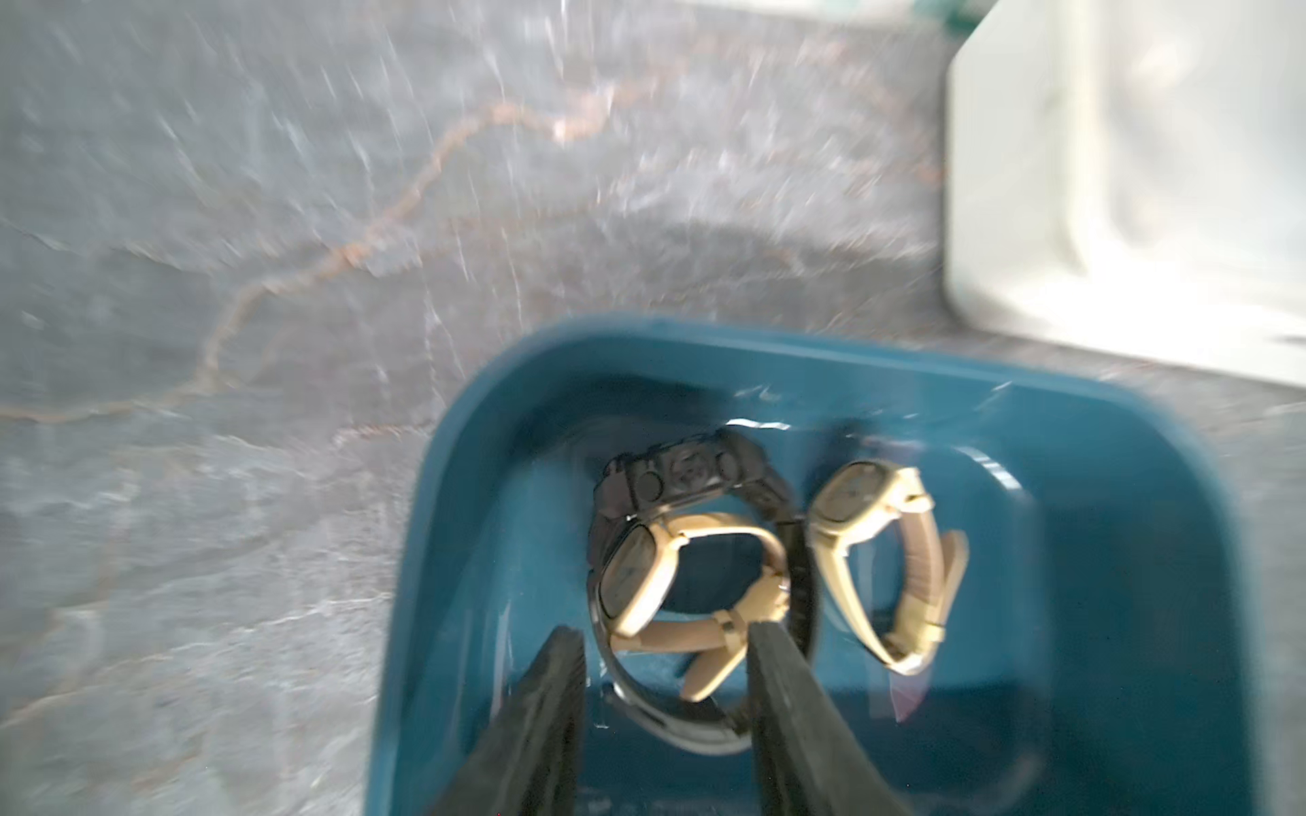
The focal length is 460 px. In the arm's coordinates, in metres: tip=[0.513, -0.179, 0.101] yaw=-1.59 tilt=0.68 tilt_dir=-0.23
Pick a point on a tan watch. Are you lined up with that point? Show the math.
Tan watch: at (635, 579)
Going straight down, the gripper lands at: (635, 600)
Gap right in the image ≈ 0.001 m
Gap up in the image ≈ 0.006 m
Image right, in the arm's axes = (cos(yaw), sin(yaw)) = (cos(-1.59), sin(-1.59)) = (-0.019, -1.000)
Image up, in the arm's axes = (-sin(yaw), cos(yaw)) = (1.000, -0.019)
Move = gap right × image right + gap up × image up = 0.001 × (-0.019, -1.000) + 0.006 × (1.000, -0.019) = (0.006, -0.001) m
New position = tip + move = (0.513, -0.179) + (0.006, -0.001) = (0.519, -0.180) m
Length of the move = √(0.006² + (-0.001)²) = 0.006 m
Lined up (within 0.02 m)? 0.006 < 0.02, so yes
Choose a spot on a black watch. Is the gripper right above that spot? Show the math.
Black watch: at (686, 472)
Going straight down, the gripper lands at: (635, 600)
Gap right in the image ≈ 0.013 m
Gap up in the image ≈ 0.036 m
Image right, in the arm's axes = (cos(yaw), sin(yaw)) = (cos(-1.59), sin(-1.59)) = (-0.019, -1.000)
Image up, in the arm's axes = (-sin(yaw), cos(yaw)) = (1.000, -0.019)
Move = gap right × image right + gap up × image up = 0.013 × (-0.019, -1.000) + 0.036 × (1.000, -0.019) = (0.036, -0.014) m
New position = tip + move = (0.513, -0.179) + (0.036, -0.014) = (0.549, -0.193) m
Length of the move = √(0.036² + (-0.014)²) = 0.039 m
Lined up (within 0.02 m)? 0.039 ≥ 0.02, so no
